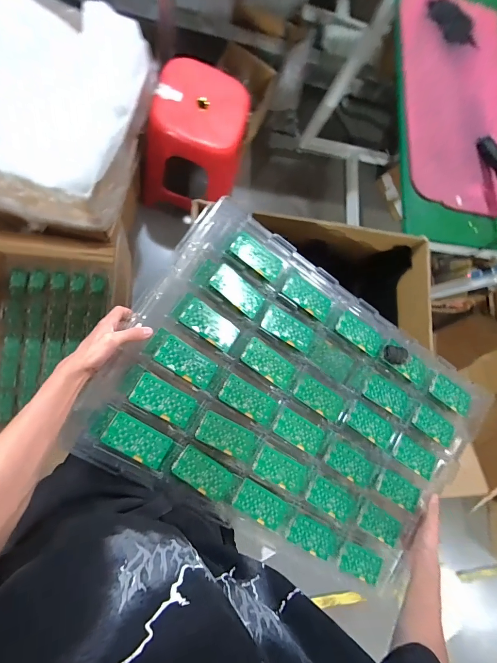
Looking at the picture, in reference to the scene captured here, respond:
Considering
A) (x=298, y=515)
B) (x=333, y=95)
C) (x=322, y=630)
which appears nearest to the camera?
(x=322, y=630)

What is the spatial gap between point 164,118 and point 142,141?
0.335 feet

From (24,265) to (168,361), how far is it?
1147 millimetres

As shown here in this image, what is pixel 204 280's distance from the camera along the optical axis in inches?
20.45

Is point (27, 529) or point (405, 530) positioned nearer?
point (27, 529)

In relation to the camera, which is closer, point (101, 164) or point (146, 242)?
point (101, 164)

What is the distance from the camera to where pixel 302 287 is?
22.24 inches

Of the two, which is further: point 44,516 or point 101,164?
point 101,164

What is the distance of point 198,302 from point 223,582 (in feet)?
1.18

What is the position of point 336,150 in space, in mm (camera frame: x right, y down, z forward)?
(442, -910, 1573)

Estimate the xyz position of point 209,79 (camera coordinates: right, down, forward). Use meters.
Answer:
(-0.123, -0.796, 0.990)

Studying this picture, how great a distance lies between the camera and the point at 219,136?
1074mm

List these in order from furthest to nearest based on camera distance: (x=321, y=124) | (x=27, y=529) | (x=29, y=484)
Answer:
(x=321, y=124) > (x=27, y=529) > (x=29, y=484)

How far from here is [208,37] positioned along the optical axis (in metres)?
1.31

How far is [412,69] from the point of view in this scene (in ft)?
3.00

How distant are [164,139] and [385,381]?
104.5 cm

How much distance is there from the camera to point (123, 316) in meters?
0.51

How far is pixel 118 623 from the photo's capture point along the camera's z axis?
21.4cm

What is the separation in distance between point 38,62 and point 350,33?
1555mm

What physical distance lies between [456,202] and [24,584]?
3.389 ft

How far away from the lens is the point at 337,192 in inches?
63.21

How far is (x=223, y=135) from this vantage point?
1074 mm

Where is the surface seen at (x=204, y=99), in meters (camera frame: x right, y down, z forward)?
(-0.139, -0.732, 0.990)
